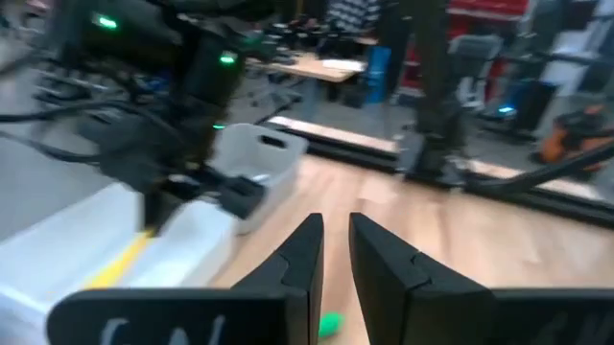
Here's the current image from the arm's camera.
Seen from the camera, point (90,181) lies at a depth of 192 centimetres.
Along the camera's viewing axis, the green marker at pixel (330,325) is 30 centimetres out.
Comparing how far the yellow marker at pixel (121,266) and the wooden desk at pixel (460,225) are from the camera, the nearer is the yellow marker.
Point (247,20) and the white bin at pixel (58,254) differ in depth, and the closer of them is point (247,20).
